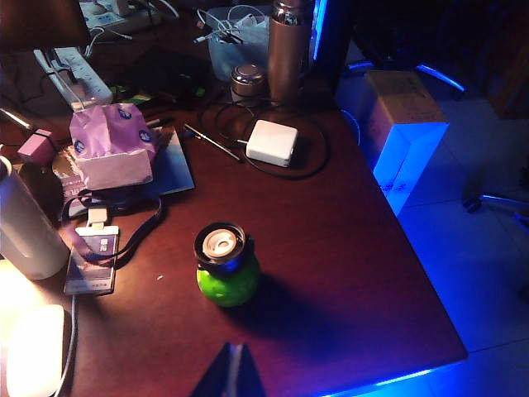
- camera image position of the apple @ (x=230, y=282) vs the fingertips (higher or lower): higher
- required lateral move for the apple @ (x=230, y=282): left
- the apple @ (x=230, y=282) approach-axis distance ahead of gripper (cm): 28.5
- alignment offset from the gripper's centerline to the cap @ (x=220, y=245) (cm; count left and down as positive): [5.4, 18.0]
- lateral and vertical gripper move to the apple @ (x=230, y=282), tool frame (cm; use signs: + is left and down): [4.4, 23.0]
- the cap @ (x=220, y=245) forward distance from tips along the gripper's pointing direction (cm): 29.2
